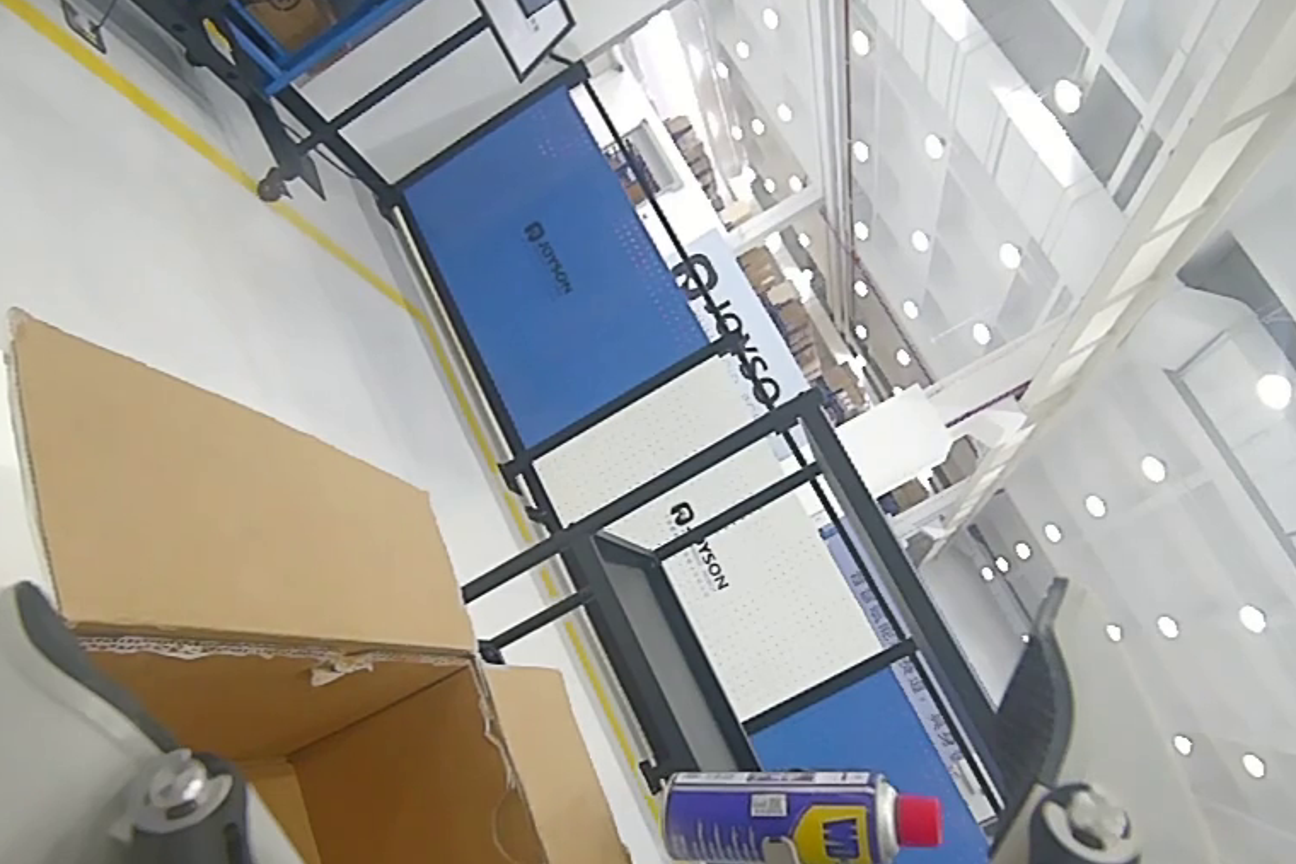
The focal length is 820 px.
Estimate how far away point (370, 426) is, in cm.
248.8
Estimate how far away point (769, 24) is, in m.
4.969
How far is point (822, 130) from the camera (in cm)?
529.9
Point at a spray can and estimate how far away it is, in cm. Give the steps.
Pixel: (718, 818)
Opposite edges: (664, 821), (940, 821)
Apparent size = 940 − 664 = 276 px
Physical size ≈ 19.4 cm
Distance from the camera = focal length × physical size / apparent size = 820 × 19.4 / 276 = 57.6 cm
